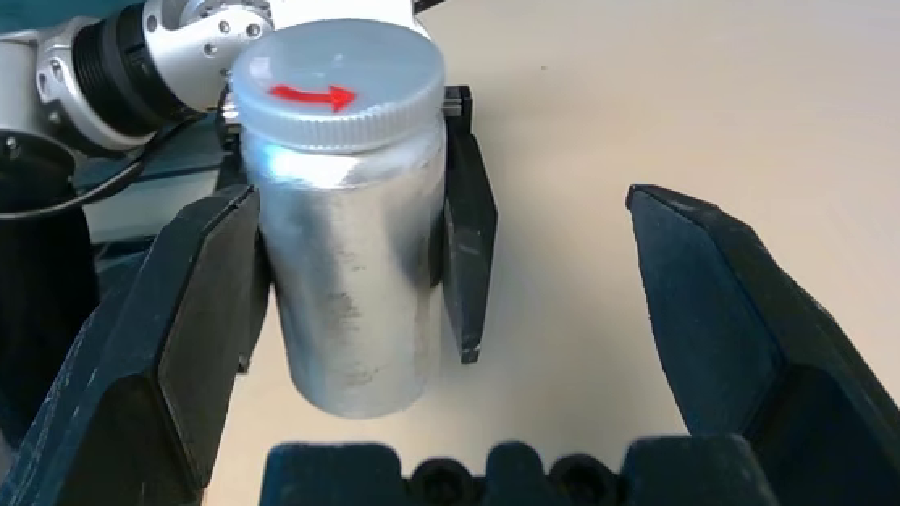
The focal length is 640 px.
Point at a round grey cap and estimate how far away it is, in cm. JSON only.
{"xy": [328, 86], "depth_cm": 14.3}
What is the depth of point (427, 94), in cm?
14.1
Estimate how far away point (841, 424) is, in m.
0.072
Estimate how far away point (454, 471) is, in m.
0.062
